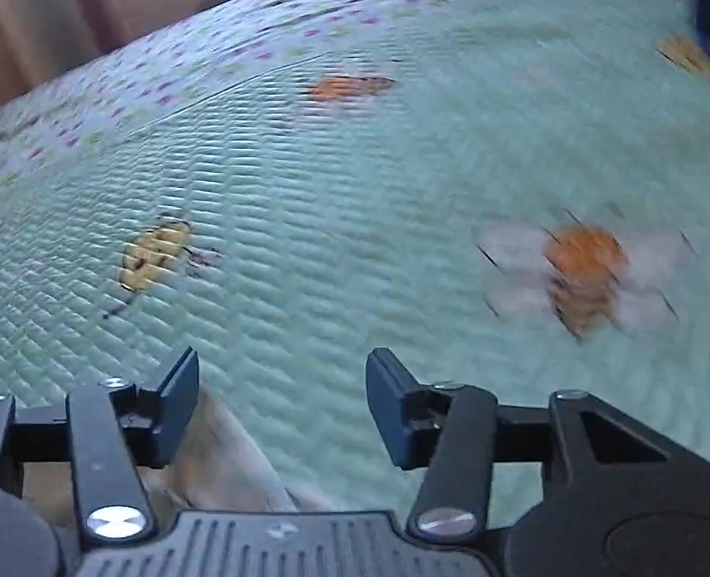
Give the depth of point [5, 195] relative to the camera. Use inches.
The camera is 29.3 inches from point [5, 195].

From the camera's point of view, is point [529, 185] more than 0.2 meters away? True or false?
true

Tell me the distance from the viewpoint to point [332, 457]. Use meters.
0.291 meters, roughly.

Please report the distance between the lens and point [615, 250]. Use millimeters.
Looks like 336 millimeters.

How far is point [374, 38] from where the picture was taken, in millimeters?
Maybe 742 millimeters.

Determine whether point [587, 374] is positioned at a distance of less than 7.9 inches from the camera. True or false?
false

